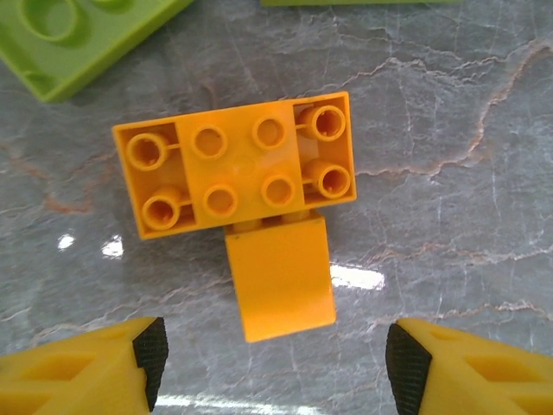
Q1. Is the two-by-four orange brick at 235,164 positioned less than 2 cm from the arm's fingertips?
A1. no

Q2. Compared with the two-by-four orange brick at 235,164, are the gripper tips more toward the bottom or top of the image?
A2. bottom

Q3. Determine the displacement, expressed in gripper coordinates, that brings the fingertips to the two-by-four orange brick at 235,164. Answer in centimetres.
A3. left 1.1 cm, up 4.3 cm and forward 1.9 cm

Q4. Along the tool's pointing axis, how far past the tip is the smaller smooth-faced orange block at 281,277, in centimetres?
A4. 1.8 cm

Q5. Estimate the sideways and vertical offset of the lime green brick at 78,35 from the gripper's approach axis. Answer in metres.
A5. left 0.052 m and up 0.074 m

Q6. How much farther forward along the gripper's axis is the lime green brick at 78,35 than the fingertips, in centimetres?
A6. 2.9 cm

